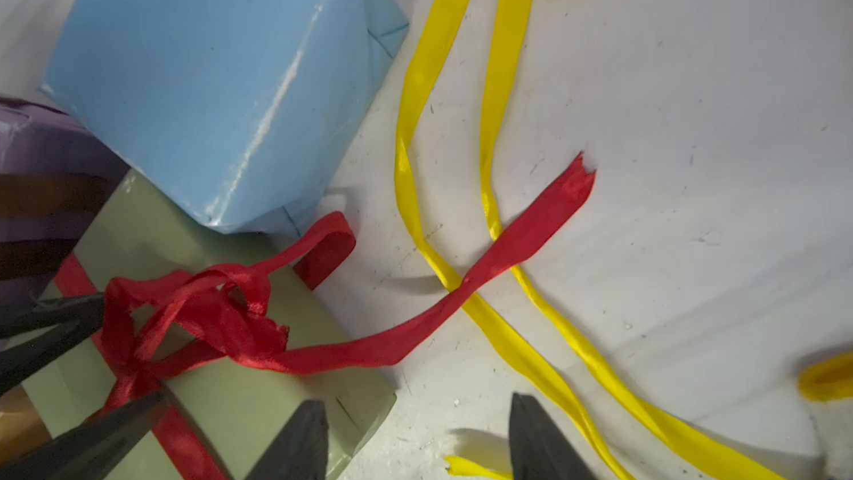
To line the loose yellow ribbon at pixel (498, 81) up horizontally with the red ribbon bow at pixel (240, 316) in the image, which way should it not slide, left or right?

right

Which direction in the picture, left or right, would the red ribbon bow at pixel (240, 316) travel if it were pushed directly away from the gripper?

left

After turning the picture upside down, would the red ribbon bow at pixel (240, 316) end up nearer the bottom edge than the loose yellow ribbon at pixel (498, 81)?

no

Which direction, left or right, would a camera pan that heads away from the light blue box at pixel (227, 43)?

right

